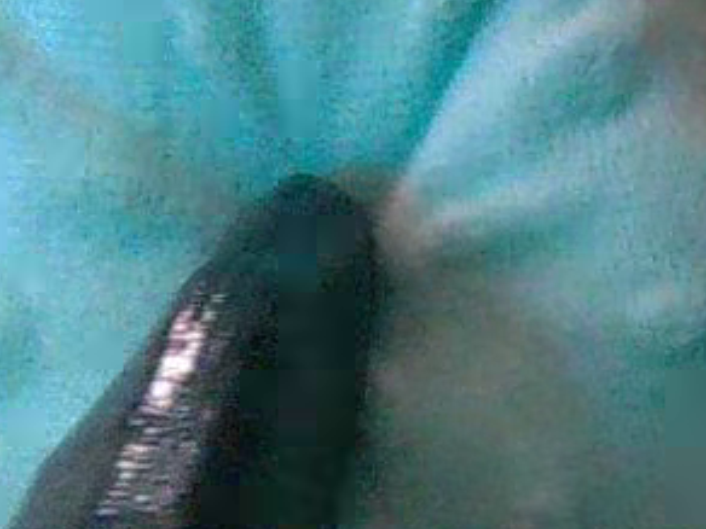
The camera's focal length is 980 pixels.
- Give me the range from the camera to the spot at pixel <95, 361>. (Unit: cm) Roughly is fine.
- 10cm
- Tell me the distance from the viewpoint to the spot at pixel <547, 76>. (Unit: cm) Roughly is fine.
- 9cm
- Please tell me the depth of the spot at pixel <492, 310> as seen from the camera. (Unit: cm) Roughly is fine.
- 9cm
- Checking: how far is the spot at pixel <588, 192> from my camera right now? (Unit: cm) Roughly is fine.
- 9cm
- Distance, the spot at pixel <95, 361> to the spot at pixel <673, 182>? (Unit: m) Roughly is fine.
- 0.06m
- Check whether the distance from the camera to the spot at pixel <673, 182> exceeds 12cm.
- no
